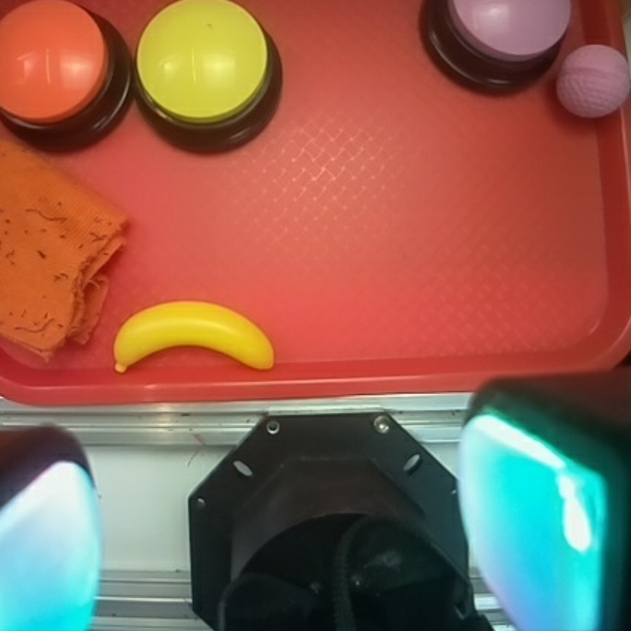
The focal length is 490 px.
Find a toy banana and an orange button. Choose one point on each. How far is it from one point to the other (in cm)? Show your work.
Toy banana: pixel (193, 336), depth: about 25.6 cm
Orange button: pixel (45, 61), depth: about 24.4 cm
Gap across the image: about 15.9 cm
Depth gap = 25.6 - 24.4 = 1.2 cm
Distance = sqrt(gap across the image^2 + depth gap^2) = sqrt(15.9^2 + 1.2^2) = 15.9 cm
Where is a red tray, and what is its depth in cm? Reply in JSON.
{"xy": [428, 291], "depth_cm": 27.9}
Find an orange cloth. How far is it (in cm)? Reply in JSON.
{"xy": [18, 264], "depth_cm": 24.7}
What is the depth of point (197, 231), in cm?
27.9
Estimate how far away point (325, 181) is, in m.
0.28
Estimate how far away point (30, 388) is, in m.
0.26
